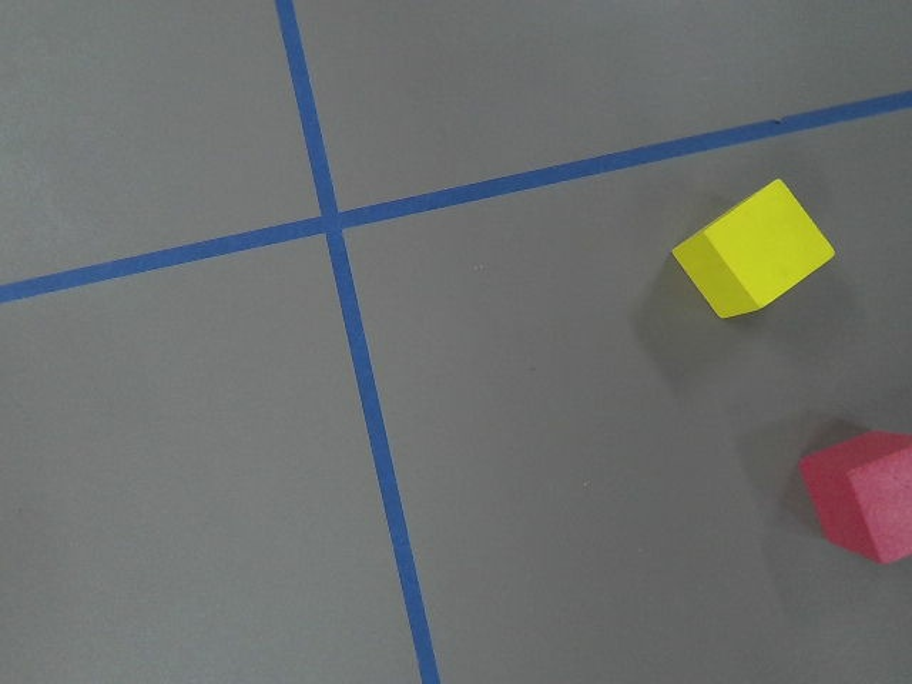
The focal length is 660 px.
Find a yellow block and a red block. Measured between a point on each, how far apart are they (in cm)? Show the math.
Yellow block: at (764, 245), depth ~ 33.7 cm
Red block: at (859, 478), depth ~ 33.5 cm
Offset across the image ~ 12.8 cm
Depth offset = 33.7 - 33.5 = 0.2 cm
Total distance = sqrt(offset across the image**2 + depth offset**2) = sqrt(12.8**2 + 0.2**2) = 12.8 cm
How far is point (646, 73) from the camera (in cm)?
39.0
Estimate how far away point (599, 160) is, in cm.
38.8
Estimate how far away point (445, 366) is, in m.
0.382
